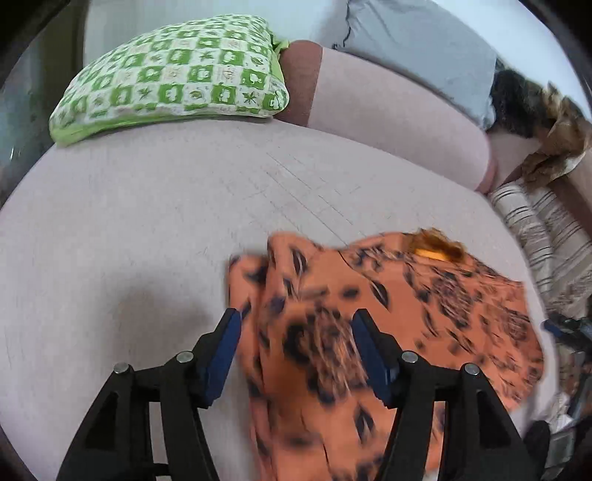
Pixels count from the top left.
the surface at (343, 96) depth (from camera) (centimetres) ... 42.4
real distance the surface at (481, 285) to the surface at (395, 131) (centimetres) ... 42.2
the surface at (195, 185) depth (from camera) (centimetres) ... 24.2
